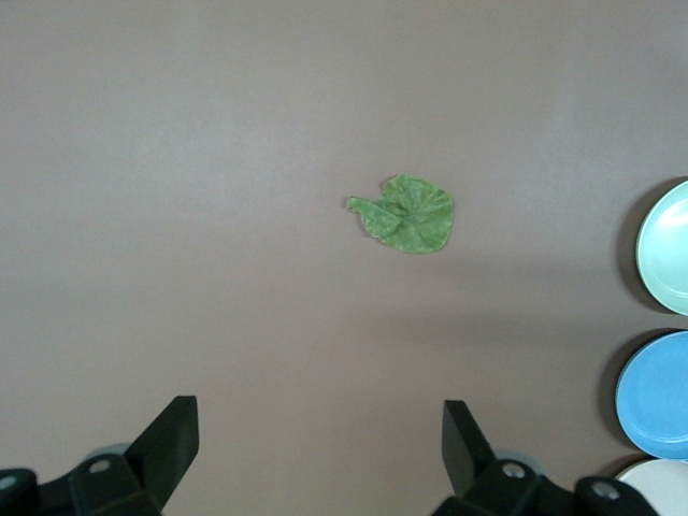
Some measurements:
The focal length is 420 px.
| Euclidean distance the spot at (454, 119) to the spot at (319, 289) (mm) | 302 |
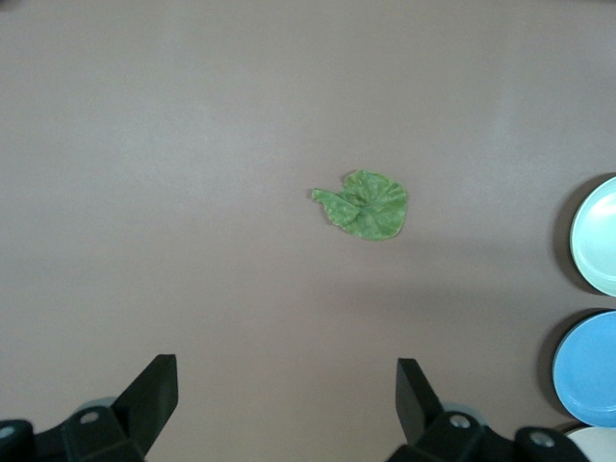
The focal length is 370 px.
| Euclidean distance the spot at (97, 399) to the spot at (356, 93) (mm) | 655 |
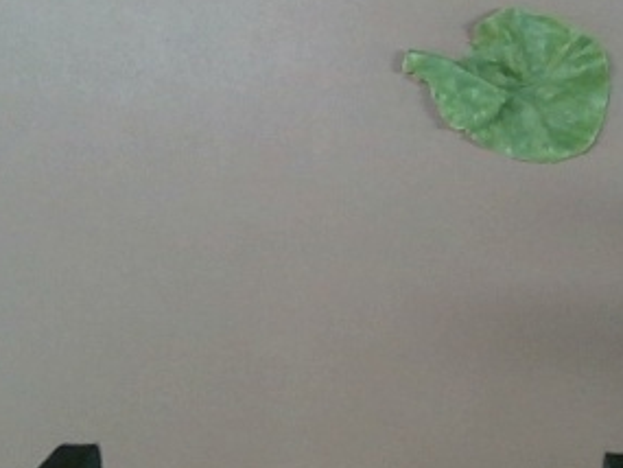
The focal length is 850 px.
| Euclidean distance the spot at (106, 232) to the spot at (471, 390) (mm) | 295 |
